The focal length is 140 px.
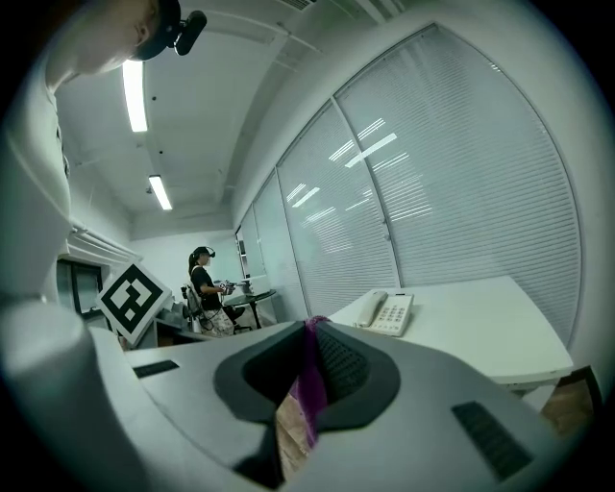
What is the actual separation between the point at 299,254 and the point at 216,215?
3.96 meters

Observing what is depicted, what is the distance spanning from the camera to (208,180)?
3095 mm

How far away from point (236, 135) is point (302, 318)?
316.0 cm

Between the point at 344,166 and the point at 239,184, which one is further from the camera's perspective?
the point at 239,184

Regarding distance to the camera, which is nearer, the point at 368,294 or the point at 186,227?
the point at 368,294

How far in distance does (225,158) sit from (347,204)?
2902mm

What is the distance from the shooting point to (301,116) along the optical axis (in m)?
1.23

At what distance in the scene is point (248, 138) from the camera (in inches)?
91.60

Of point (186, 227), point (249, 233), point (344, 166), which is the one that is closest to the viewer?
point (344, 166)

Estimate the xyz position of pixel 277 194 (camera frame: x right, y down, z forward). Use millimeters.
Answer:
(-427, -728, 1885)

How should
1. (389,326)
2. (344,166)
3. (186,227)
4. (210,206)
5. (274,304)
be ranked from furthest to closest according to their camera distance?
(210,206)
(186,227)
(274,304)
(344,166)
(389,326)

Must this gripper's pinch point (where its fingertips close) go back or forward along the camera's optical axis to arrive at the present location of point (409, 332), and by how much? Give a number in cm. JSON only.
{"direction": "forward", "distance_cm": 26.9}

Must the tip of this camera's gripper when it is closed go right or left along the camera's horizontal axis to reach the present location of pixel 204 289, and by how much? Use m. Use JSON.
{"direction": "left", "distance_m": 1.188}

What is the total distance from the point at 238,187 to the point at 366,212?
3.53 m

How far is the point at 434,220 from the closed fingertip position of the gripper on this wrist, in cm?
87.1

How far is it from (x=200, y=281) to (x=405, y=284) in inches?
77.61

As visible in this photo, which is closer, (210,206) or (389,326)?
(389,326)

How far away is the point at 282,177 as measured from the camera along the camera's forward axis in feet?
5.75

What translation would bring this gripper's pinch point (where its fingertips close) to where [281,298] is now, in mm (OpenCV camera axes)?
(-438, 760, 2150)

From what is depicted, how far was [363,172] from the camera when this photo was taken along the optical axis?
2.958 ft

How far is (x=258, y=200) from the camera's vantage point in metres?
2.49

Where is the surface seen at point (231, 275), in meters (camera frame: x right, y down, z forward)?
(-2.381, 0.838, 4.121)

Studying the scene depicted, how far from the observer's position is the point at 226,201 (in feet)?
14.10

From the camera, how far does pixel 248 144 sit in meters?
2.47

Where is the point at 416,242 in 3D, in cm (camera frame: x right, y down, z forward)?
(61.4, -3.1, 71.7)

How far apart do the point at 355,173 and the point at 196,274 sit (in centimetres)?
192.1

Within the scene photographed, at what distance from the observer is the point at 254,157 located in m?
2.37
